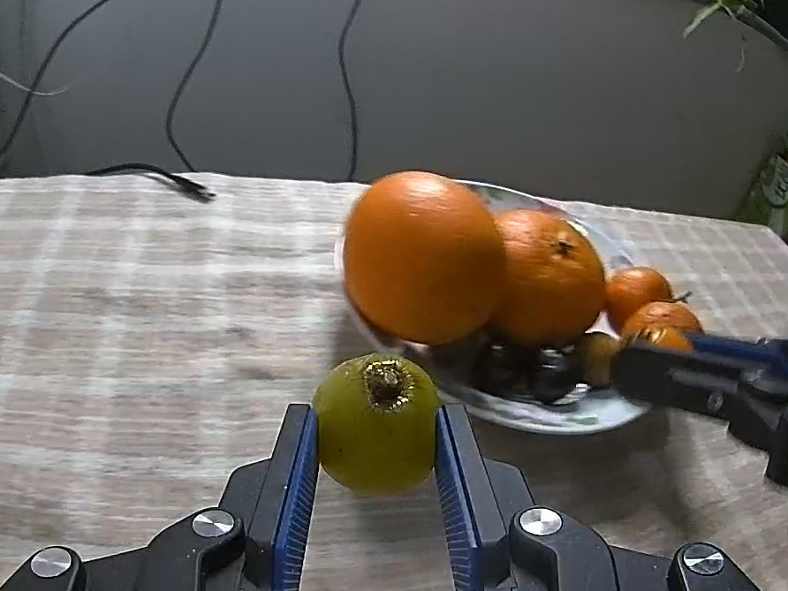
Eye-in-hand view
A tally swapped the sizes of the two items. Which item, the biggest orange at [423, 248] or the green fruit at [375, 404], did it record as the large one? the green fruit
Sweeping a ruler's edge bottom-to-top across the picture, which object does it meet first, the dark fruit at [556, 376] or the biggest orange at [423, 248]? the dark fruit
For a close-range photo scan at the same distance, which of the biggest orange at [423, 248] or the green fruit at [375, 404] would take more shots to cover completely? the biggest orange
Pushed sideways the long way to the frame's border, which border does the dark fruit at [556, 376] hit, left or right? left
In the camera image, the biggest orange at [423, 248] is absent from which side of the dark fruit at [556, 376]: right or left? right
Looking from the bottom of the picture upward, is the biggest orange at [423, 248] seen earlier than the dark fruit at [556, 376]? no
